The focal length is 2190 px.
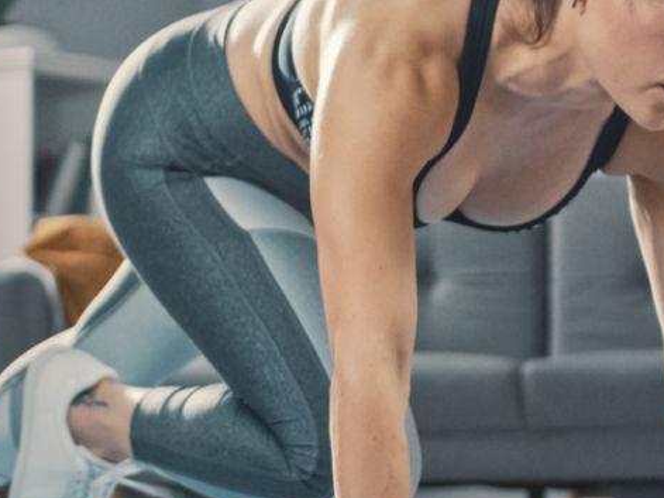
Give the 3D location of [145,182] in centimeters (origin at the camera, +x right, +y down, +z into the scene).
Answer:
(-19, -7, 221)

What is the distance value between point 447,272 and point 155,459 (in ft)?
9.09

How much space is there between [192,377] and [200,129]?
2253 millimetres

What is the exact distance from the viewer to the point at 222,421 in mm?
2136

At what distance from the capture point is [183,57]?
2194mm

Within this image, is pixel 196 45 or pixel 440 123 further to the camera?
pixel 196 45

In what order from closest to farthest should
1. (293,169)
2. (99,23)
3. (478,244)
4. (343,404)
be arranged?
(343,404) → (293,169) → (478,244) → (99,23)

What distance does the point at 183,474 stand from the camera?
2.19 meters

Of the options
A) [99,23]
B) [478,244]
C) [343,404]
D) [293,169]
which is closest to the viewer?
[343,404]

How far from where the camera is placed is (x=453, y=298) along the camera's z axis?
4870 millimetres

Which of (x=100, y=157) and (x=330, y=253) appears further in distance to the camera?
(x=100, y=157)

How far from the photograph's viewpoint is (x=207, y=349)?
85.3 inches

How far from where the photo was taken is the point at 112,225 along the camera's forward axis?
2.29m

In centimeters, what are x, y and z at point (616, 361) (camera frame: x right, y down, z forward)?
(55, 22, 424)

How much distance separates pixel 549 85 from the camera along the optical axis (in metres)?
1.81

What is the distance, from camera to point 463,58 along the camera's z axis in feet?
5.89

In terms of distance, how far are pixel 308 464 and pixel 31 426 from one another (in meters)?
0.36

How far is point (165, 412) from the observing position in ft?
7.18

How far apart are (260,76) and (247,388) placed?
303 millimetres

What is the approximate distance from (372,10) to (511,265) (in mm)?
3073

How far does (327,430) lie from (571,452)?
2.24 metres

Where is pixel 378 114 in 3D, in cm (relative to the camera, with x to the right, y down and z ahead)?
(4, -11, 174)
